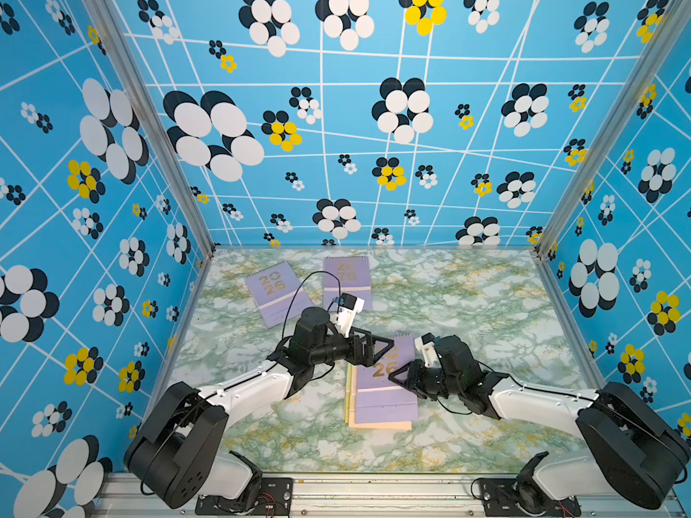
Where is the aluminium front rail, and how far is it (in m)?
(412, 511), 0.738 m
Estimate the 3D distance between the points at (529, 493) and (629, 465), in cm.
28.4
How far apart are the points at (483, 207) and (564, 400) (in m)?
0.751
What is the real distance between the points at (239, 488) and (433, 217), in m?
0.926
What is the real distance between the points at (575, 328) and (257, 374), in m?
0.977
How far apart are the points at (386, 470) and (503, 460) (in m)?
0.271
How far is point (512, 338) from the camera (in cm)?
100.2
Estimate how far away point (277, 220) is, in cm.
119.1
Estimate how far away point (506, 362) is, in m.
0.957
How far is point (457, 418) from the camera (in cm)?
86.0
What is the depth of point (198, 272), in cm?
121.9
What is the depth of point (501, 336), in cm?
100.6
